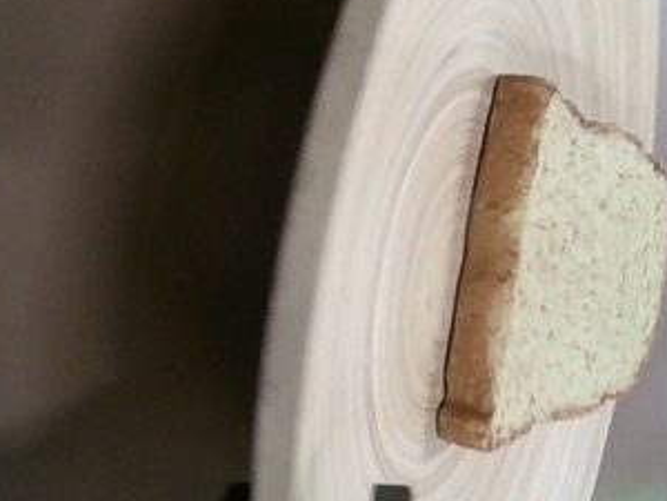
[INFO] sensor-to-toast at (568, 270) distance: 287 millimeters
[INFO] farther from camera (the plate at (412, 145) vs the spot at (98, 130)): The plate at (412, 145)
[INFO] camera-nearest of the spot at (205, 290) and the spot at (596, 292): The spot at (205, 290)
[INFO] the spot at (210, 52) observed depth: 193 millimeters
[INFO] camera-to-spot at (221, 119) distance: 200 millimeters
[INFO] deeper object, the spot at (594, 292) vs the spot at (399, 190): The spot at (594, 292)
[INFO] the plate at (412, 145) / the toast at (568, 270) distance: 100 millimeters
